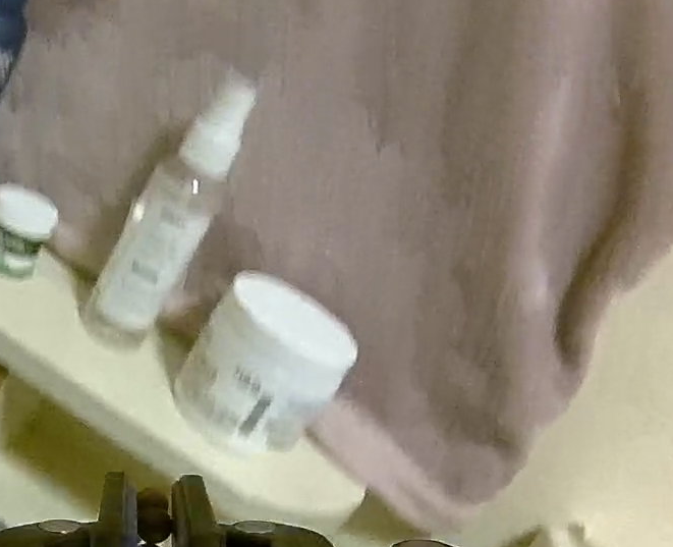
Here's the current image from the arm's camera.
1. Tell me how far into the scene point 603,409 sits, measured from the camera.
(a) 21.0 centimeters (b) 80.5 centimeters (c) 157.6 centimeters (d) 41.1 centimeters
d
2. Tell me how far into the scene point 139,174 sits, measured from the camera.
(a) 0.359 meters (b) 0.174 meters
a
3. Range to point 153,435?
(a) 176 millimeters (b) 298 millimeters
b
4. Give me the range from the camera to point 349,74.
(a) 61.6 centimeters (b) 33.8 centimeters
b
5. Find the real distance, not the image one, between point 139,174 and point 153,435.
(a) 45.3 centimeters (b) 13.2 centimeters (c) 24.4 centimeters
b
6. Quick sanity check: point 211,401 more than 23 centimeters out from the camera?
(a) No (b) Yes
b
